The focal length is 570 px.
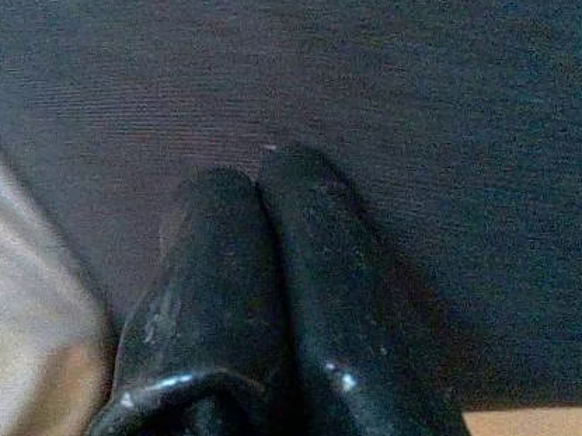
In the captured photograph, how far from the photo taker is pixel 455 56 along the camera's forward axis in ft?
0.26

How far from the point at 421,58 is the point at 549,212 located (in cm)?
2.9

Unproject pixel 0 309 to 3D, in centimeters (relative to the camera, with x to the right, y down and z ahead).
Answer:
(-13.3, 4.2, 24.2)

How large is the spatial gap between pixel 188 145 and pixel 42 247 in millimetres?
175

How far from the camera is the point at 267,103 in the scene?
0.09 m

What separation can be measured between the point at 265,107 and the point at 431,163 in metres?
0.03

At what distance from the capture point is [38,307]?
25.0cm

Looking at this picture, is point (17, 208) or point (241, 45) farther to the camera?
point (17, 208)

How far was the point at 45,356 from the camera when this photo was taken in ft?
0.81

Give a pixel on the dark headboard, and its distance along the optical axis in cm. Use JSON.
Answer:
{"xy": [351, 35], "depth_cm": 8.7}

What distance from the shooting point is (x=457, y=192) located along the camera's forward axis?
8.9cm

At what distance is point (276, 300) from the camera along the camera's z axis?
0.06 m

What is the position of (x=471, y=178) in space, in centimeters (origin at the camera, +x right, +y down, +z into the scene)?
(2.7, -0.6, 8.8)

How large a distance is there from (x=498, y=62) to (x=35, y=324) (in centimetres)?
23.5

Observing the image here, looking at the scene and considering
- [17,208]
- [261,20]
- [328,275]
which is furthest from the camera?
[17,208]

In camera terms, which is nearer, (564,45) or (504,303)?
(564,45)

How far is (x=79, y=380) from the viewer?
25.5cm

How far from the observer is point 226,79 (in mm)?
97
